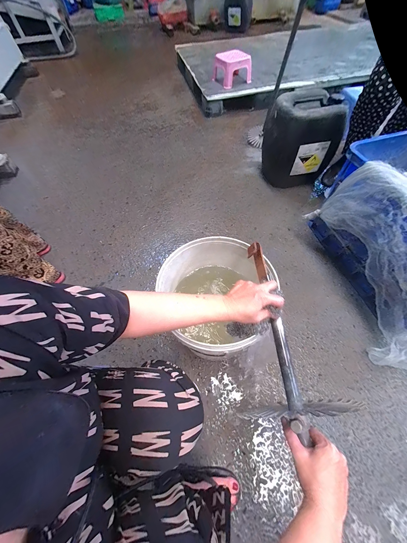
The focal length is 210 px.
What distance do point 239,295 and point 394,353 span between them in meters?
0.624

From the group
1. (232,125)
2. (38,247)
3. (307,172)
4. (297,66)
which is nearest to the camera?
(38,247)

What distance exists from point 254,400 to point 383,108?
1.166 m

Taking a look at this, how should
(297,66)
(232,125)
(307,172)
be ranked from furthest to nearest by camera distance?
(297,66), (232,125), (307,172)

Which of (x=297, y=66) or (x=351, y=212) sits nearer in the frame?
(x=351, y=212)

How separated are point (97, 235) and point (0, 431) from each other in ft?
3.524

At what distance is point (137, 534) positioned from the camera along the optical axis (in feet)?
0.787

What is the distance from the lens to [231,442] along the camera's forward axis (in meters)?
0.632

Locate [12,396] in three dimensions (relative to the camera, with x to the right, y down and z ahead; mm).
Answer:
(-133, 87, 146)

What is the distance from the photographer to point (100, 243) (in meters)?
1.053

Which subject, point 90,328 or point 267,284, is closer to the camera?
point 90,328

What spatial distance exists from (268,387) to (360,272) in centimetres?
60.0

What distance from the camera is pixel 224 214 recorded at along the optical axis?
1.125m

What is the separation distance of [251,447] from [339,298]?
2.068ft

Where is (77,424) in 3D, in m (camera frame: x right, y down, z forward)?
(-0.112, 0.136, 0.186)

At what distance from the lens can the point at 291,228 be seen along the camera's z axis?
106.7 cm

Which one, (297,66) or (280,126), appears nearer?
(280,126)

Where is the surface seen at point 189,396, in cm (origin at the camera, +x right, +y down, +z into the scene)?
(-2.0, 18.1, 30.3)

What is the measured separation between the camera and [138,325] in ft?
1.122

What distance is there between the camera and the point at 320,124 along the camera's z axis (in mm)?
983

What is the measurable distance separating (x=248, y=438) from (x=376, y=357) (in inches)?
19.67

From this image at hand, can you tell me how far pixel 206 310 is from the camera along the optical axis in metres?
0.378

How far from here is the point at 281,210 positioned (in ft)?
3.723
